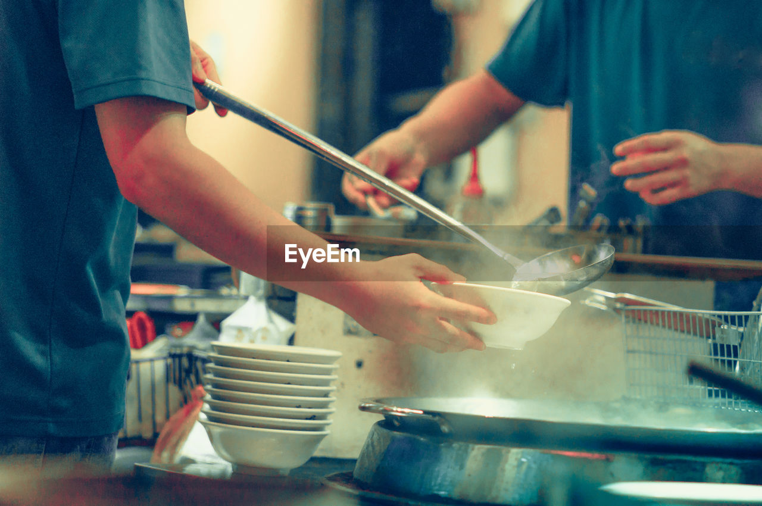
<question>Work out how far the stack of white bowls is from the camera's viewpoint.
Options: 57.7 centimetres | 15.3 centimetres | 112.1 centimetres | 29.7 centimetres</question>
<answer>112.1 centimetres</answer>
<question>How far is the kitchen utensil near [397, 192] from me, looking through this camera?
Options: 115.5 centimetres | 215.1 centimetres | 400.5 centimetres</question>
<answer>115.5 centimetres</answer>
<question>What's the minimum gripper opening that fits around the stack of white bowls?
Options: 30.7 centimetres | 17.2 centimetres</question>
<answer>17.2 centimetres</answer>
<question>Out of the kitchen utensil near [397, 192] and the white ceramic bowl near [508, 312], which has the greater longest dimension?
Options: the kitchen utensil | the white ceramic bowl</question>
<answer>the kitchen utensil</answer>
